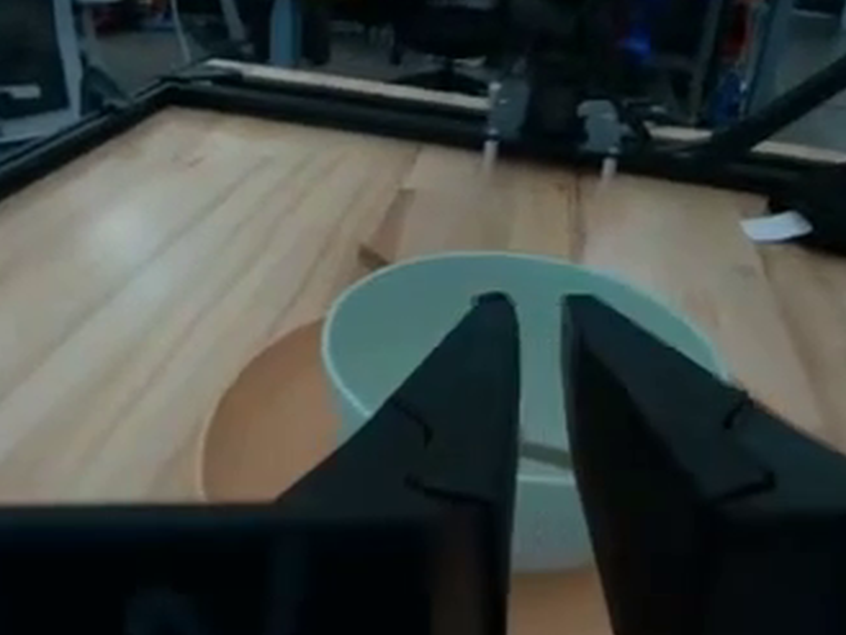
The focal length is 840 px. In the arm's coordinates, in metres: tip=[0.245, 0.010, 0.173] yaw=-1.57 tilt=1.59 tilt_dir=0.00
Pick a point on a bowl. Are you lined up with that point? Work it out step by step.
Bowl: pixel (412, 322)
Where the gripper would land if lowered straight down: below the image
Offset right in the image ≈ -0.020 m
Offset up in the image ≈ 0.224 m
Image right, in the arm's axes = (cos(yaw), sin(yaw)) = (cos(-1.57), sin(-1.57)) = (0.001, -1.000)
Image up, in the arm's axes = (-sin(yaw), cos(yaw)) = (1.000, 0.001)
Move = offset right * image right + offset up * image up = -0.020 * (0.001, -1.000) + 0.224 * (1.000, 0.001) = (0.224, 0.020) m
Target = tip + move = (0.245, 0.010) + (0.224, 0.020) = (0.469, 0.030) m
Distance to move = sqrt(0.224^2 + 0.020^2) = 0.225 m
Lined up (within 0.02 m)? 0.225 >= 0.02, so no
